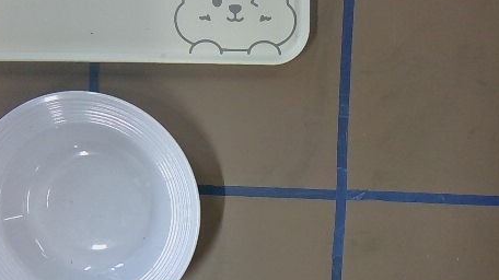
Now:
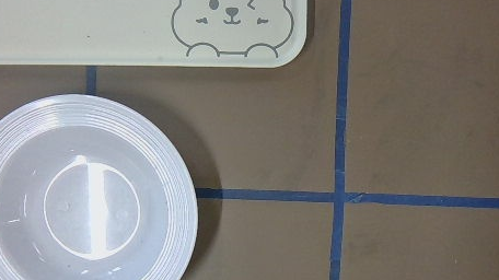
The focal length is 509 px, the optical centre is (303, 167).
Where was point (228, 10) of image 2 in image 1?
[231, 7]
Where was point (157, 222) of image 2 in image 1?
[159, 219]
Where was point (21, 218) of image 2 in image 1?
[24, 214]
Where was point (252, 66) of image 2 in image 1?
[254, 63]
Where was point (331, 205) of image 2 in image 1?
[333, 202]
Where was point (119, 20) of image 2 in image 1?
[123, 17]
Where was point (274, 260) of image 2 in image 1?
[276, 257]
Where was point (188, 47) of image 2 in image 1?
[191, 44]
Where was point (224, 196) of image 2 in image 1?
[227, 193]
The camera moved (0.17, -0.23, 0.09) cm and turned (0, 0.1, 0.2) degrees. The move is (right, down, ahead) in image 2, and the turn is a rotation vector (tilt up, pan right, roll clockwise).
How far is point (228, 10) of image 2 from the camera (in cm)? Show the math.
Match in image 1: (231, 7)
Lens distortion: small
With the camera's turn undone = (231, 7) rotated by (0, -0.1, -0.2) degrees = (230, 7)
Shift in y = 7 - 10 = -3 px, too small to triangulate
Depth by eye ~ 48.2 cm
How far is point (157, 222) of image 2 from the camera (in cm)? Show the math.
Match in image 1: (159, 219)
Lens distortion: small
With the camera's turn undone = (159, 219) rotated by (0, -0.1, -0.2) degrees = (158, 220)
Shift in y = 220 - 222 = -2 px, too small to triangulate
Depth by eye ~ 48.9 cm
